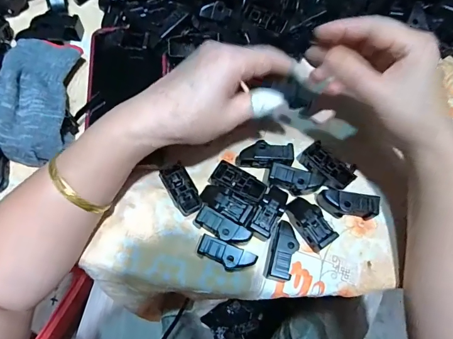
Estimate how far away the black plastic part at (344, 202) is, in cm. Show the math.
Edge pixels: (316, 200), (379, 209)
True size ≈ 5.7 cm
Size in the image = sqrt((379 - 316)^2 + (209 - 200)^2) = 64 px
Focal length ≈ 360 px
Depth = focal length * true size / size in the image = 360 * 5.7 / 64 = 32.1 cm
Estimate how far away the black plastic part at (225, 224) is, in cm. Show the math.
Edge pixels: (197, 211), (248, 240)
True size ≈ 5.1 cm
Size in the image = sqrt((248 - 197)^2 + (240 - 211)^2) = 59 px
Depth = focal length * true size / size in the image = 360 * 5.1 / 59 = 31.1 cm
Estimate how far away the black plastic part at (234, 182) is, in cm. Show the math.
Edge pixels: (214, 170), (263, 194)
True size ≈ 4.9 cm
Size in the image = sqrt((263 - 214)^2 + (194 - 170)^2) = 55 px
Depth = focal length * true size / size in the image = 360 * 4.9 / 55 = 32.1 cm
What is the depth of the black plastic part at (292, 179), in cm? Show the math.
Edge pixels: (268, 171), (322, 185)
True size ≈ 5.0 cm
Size in the image = sqrt((322 - 268)^2 + (185 - 171)^2) = 56 px
Depth = focal length * true size / size in the image = 360 * 5.0 / 56 = 32.1 cm
